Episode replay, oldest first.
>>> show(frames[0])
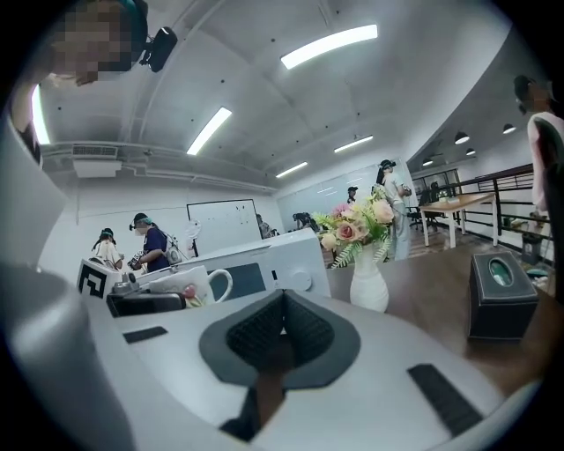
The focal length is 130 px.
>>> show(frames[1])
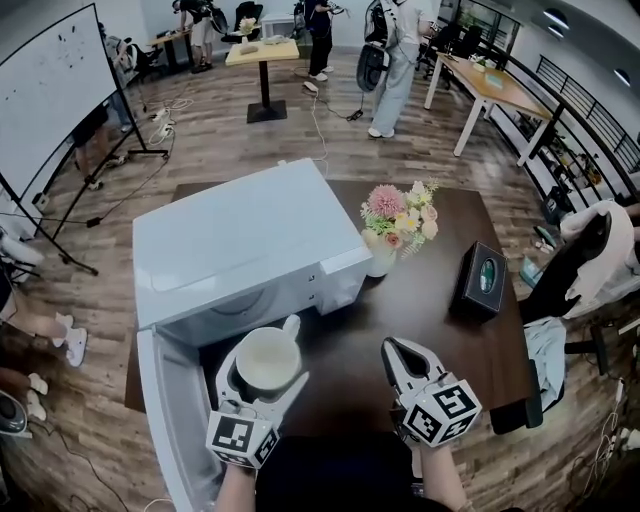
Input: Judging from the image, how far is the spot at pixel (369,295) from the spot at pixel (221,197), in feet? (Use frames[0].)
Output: 14.2
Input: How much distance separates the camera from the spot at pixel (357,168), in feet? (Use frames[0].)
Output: 14.1
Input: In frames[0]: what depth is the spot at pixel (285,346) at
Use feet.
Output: 0.9
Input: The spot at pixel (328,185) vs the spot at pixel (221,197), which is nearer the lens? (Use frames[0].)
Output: spot at pixel (221,197)
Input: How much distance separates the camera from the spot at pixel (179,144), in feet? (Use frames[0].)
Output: 8.3
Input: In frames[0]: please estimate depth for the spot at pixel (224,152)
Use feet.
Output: 12.3
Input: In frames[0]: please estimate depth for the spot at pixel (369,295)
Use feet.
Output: 0.9
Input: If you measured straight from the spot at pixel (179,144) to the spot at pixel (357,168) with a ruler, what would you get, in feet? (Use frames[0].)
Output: 18.3
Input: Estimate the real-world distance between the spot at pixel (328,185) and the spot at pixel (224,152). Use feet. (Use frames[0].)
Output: 12.6
